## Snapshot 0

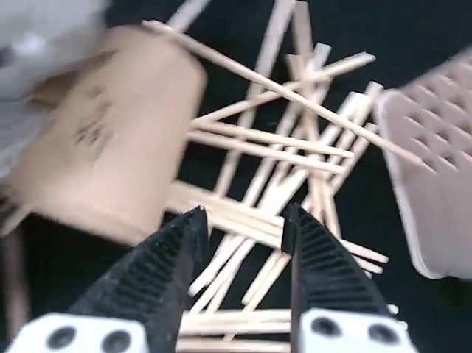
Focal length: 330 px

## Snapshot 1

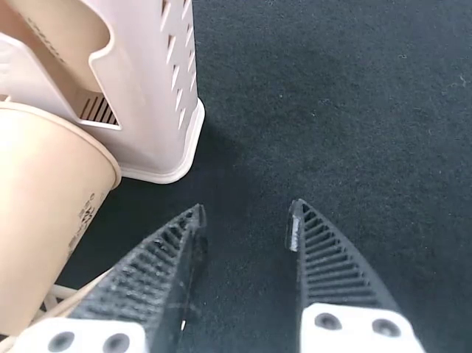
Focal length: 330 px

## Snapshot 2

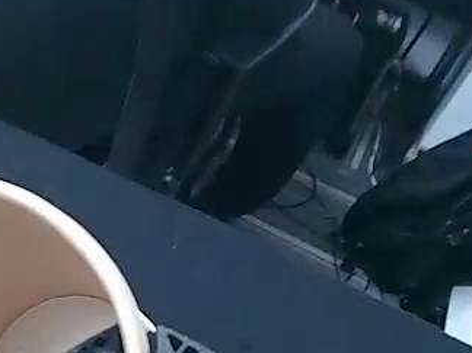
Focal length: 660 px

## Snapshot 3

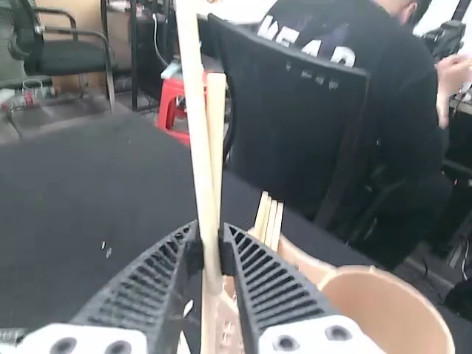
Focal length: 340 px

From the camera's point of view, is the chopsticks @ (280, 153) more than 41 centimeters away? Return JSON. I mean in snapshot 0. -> {"estimate": false}
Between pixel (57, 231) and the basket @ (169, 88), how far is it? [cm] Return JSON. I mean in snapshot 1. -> {"estimate_cm": 7.8}
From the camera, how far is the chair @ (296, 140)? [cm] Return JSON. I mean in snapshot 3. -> {"estimate_cm": 67.1}
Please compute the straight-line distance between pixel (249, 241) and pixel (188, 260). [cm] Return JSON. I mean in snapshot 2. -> {"estimate_cm": 4.8}
